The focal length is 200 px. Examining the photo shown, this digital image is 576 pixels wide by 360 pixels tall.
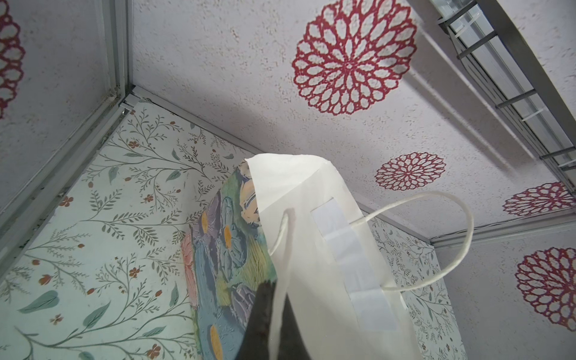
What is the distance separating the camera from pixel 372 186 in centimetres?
65.2

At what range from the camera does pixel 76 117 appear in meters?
0.377

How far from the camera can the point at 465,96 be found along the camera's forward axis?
1.283 feet

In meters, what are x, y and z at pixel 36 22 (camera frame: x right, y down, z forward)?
(-0.280, -0.175, 0.238)

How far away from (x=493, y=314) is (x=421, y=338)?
1.084 feet

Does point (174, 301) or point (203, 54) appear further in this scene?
point (203, 54)

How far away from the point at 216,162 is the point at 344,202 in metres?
0.315

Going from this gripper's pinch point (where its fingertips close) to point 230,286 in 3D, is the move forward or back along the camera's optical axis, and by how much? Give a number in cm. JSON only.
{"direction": "forward", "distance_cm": 10.0}

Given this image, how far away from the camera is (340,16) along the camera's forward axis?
1.047 ft

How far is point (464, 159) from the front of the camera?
518 millimetres

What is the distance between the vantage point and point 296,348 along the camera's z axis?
59 millimetres

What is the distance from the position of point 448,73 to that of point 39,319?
2.315ft

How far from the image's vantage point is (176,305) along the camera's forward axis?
0.319m

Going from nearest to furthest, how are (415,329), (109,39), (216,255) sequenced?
(216,255) < (109,39) < (415,329)

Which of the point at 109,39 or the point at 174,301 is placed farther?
the point at 109,39

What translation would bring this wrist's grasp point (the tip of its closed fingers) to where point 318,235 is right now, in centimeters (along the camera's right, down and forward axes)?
(5.9, 1.5, 15.4)

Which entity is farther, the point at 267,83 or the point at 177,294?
the point at 267,83

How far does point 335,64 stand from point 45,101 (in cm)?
47.1

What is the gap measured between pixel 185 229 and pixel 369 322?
0.311m

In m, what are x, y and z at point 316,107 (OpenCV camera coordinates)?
(0.101, -0.149, 0.453)

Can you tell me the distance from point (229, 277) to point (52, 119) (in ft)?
1.251

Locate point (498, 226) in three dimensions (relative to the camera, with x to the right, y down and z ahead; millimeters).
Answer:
(814, 160, 718)

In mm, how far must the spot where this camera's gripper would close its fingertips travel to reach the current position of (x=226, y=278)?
123

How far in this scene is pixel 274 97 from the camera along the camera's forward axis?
0.445 meters

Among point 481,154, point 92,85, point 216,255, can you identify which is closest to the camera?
point 216,255

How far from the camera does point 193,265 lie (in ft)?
0.966

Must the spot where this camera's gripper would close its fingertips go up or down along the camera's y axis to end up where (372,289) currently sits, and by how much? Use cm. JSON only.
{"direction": "down", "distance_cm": 6.4}
